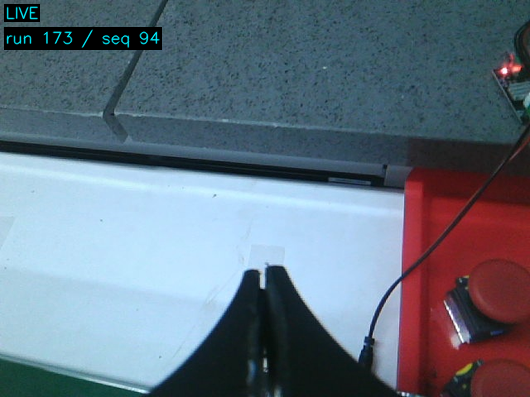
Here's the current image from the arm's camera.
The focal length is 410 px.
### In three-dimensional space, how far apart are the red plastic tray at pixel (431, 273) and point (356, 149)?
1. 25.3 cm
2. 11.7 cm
2

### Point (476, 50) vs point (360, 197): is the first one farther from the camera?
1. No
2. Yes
1

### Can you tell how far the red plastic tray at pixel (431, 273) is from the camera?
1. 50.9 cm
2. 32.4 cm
2

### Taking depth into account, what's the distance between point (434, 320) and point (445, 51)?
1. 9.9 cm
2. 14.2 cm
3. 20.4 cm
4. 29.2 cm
3

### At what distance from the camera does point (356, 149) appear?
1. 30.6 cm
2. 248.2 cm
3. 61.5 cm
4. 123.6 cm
1

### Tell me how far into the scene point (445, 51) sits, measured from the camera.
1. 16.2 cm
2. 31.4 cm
2

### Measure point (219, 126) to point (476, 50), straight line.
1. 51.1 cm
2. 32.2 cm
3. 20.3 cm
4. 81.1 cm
3

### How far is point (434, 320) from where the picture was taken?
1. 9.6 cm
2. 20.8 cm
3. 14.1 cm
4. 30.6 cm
4

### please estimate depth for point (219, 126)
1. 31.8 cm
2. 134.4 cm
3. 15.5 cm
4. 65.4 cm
1

